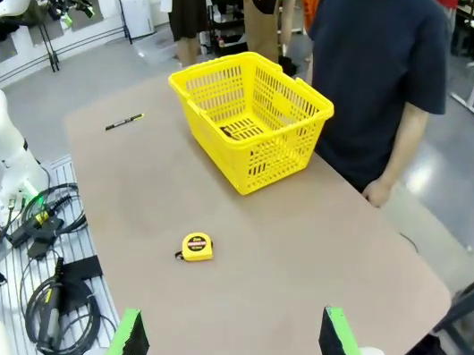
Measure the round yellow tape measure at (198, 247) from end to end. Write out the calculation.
Physical span ≈ 6.1 cm
Endpoints: (181, 247), (212, 247)
Span in pixels = 212 - 181 = 31 px
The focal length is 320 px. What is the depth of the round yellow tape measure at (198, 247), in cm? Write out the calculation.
Depth = focal length · physical span / span in pixels = 320 · 6.1 / 31 = 63.0 cm
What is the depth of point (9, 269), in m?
0.819
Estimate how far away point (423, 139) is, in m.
2.228
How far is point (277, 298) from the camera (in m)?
0.586
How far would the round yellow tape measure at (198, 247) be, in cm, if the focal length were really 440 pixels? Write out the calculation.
Depth = focal length · physical span / span in pixels = 440 · 6.1 / 31 = 86.6 cm
